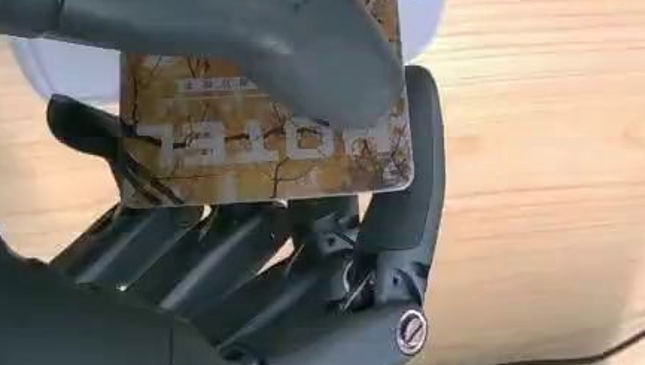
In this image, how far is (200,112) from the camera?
0.125 meters

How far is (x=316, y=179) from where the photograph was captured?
0.411 feet

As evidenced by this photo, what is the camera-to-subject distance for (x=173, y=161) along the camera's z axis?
0.125 metres

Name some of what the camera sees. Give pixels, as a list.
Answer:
- card (259, 124)

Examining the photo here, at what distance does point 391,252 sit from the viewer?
0.433 feet

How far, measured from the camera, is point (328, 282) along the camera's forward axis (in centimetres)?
13.2

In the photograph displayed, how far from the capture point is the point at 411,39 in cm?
21.4

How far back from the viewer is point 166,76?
0.125m
